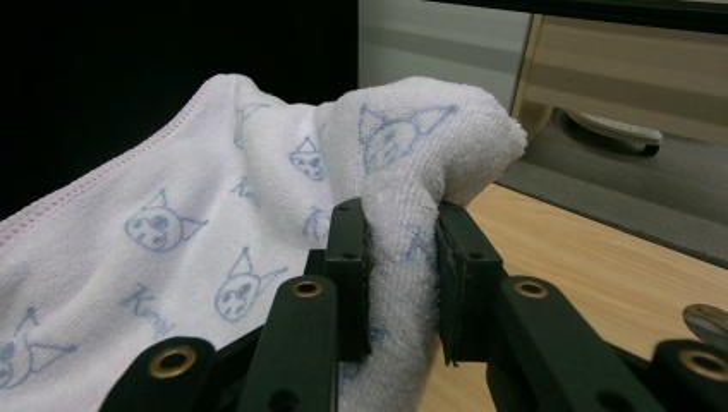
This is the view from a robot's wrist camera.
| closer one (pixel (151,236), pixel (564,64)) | pixel (151,236) |
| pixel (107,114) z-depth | 0.880m |
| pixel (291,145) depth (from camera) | 0.146m |
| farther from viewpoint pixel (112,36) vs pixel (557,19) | pixel (557,19) |
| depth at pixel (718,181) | 1.433m |
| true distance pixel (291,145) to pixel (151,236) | 0.059m |
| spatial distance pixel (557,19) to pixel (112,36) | 1.223m |
